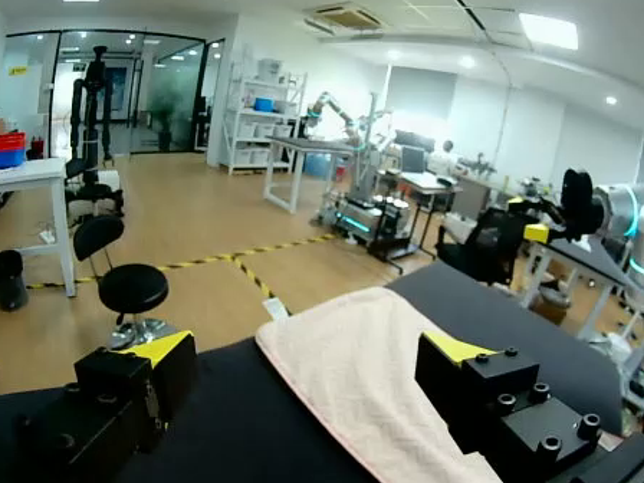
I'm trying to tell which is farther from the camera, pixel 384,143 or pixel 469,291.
pixel 384,143
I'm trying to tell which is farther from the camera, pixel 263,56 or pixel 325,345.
pixel 263,56
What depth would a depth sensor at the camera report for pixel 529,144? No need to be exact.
3.3 m
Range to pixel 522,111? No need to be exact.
3.2 m
